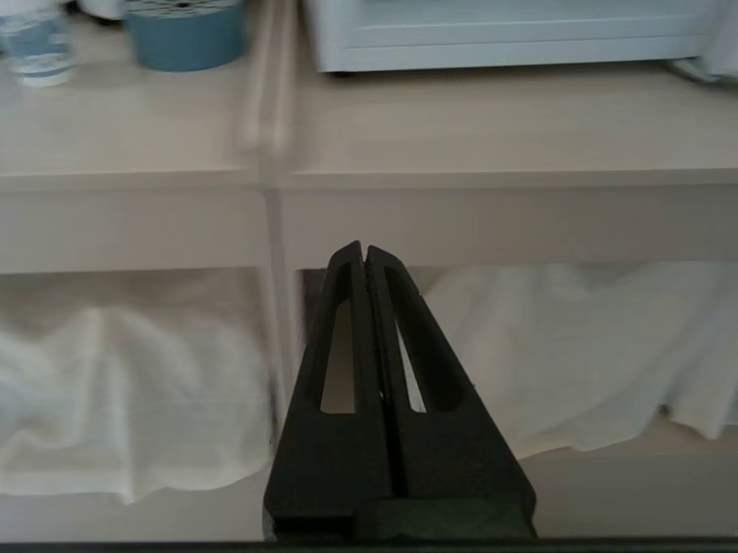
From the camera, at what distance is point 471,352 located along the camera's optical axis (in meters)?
0.675

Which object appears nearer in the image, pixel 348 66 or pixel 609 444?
pixel 348 66

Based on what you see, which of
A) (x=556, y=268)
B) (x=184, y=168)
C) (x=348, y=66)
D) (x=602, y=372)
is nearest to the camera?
(x=184, y=168)

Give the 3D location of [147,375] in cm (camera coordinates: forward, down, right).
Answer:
(64.0, 13.0, -29.3)

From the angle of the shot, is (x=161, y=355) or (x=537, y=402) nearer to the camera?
(x=161, y=355)

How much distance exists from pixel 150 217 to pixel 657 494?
35.05 inches

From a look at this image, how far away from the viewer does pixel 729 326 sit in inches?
27.12

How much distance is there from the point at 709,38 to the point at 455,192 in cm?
30.7

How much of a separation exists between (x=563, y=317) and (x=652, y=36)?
32.2cm

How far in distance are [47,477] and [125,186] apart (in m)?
0.537

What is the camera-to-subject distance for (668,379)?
2.413ft

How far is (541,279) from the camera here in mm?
623

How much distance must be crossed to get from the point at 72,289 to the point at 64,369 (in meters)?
0.109

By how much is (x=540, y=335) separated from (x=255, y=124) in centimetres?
47.9

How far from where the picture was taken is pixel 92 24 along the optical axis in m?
0.570

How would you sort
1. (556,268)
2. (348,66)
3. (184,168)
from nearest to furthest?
(184,168), (348,66), (556,268)

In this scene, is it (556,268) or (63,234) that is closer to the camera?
(63,234)

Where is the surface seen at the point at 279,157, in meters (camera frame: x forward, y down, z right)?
(0.351, -0.084, -0.064)

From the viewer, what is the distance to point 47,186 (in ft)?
1.144

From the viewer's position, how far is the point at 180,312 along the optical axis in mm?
640

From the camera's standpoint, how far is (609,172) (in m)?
0.391

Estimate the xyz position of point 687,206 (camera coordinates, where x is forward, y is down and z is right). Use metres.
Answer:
(0.427, -0.056, 0.252)

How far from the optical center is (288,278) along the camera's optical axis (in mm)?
448
